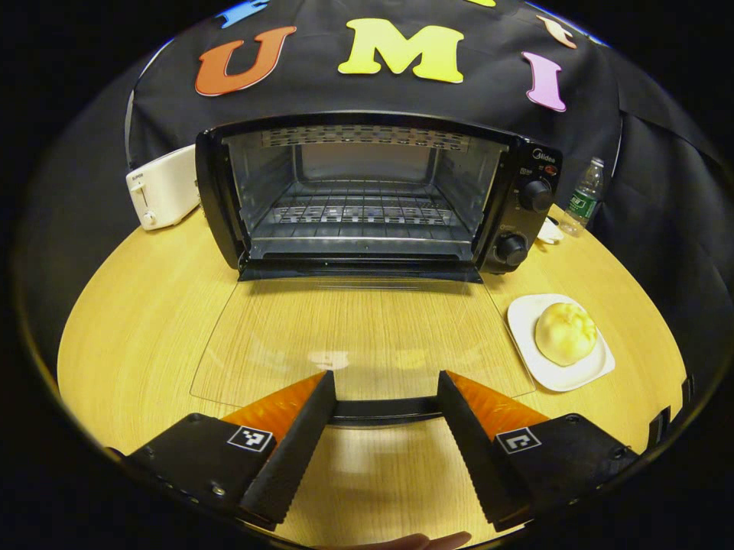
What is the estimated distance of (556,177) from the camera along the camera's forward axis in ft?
0.509

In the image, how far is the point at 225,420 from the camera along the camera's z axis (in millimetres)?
79

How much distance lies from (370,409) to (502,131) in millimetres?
262

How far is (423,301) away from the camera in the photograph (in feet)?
0.774

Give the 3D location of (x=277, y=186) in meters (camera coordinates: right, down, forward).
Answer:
(-0.125, -0.138, 0.301)

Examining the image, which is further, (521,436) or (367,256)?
(367,256)

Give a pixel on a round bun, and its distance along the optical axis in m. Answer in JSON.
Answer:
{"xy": [564, 332], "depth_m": 0.161}

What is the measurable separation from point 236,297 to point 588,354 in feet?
1.195

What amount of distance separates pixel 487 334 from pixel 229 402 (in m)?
0.237

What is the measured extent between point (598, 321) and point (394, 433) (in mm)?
288

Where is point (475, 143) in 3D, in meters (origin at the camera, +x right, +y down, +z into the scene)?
(0.091, -0.133, 0.170)

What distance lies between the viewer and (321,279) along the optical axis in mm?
260

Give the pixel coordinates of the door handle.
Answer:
[383,410]

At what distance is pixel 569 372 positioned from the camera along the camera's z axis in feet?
0.506

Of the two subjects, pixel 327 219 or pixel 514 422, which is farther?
pixel 327 219

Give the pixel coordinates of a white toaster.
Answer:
(162, 187)

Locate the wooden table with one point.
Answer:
[134,305]

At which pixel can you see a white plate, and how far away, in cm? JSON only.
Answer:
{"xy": [578, 374], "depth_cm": 15.0}

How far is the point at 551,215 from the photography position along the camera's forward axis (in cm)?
43.2

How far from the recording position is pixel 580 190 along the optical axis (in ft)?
1.002

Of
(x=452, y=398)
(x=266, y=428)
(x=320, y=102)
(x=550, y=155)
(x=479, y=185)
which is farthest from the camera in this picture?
(x=320, y=102)

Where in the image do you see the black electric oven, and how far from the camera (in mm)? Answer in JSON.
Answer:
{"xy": [363, 191], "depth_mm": 362}

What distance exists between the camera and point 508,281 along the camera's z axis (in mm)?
258
